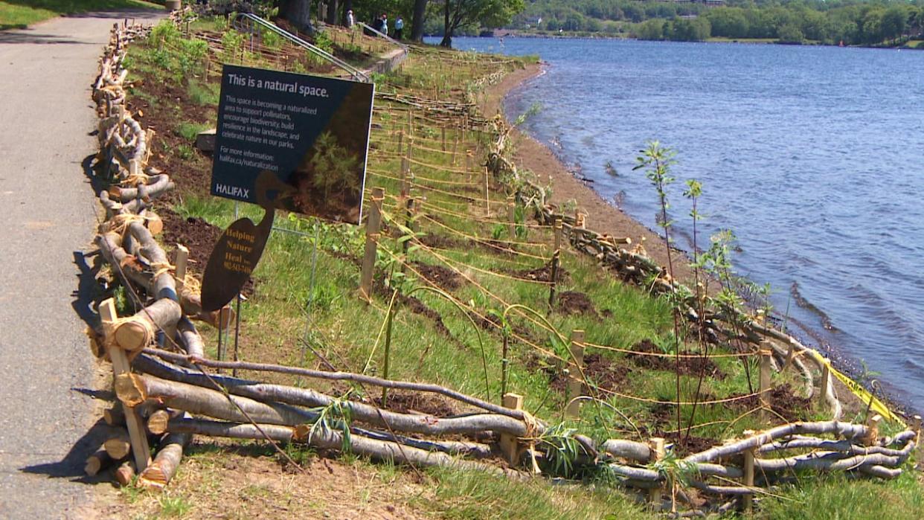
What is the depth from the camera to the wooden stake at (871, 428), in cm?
870.3
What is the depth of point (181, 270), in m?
7.160
